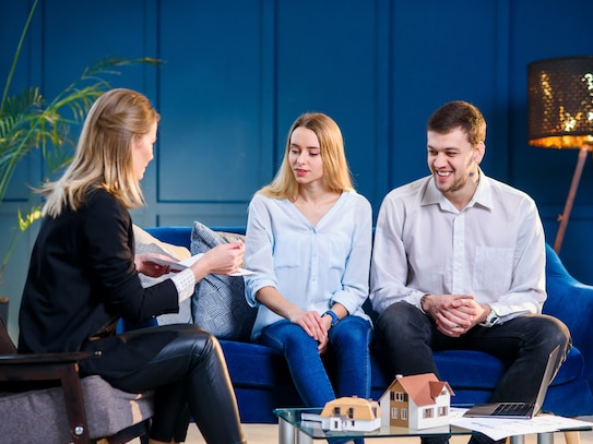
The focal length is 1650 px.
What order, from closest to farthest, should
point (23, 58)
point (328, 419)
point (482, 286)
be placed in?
point (328, 419)
point (482, 286)
point (23, 58)

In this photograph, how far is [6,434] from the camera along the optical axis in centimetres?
373

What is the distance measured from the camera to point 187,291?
417cm

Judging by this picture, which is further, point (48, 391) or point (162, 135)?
point (162, 135)

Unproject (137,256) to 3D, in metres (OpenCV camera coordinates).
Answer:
(-0.43, 0.09, 4.46)

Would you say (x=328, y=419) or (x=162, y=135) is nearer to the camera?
(x=328, y=419)

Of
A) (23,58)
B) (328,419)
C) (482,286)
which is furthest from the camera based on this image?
(23,58)

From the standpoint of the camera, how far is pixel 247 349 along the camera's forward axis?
16.4 feet

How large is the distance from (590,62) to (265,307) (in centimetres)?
285

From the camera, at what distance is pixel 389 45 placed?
8.91 meters

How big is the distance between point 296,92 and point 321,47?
0.28m

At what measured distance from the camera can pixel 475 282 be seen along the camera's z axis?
5.46 meters

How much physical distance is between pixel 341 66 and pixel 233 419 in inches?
202

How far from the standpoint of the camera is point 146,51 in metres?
8.78

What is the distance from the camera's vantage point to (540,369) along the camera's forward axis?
187 inches

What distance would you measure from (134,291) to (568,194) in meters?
5.22

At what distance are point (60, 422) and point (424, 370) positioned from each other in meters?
1.32

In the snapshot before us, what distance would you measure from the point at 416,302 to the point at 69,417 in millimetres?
1889

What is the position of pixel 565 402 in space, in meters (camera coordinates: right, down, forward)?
(0.83, 0.56, 5.11)

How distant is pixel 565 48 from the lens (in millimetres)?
8981

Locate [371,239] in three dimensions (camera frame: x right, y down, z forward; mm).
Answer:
(262, 61, 5735)

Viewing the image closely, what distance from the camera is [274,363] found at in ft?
16.2

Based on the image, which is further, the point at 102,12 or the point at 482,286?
the point at 102,12
